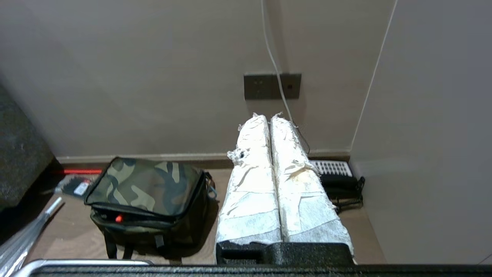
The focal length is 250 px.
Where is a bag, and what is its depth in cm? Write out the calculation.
Position in the image: (147, 197)
Edge pixels: (90, 205), (206, 216)
Size in the image = sqrt((206 - 90)^2 + (216 - 205)^2) = 117 px
Real size ≈ 33.5 cm
Depth = focal length * real size / size in the image = 250 * 33.5 / 117 = 71.6 cm
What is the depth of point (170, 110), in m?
0.859
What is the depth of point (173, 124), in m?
0.899
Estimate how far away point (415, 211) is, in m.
0.596
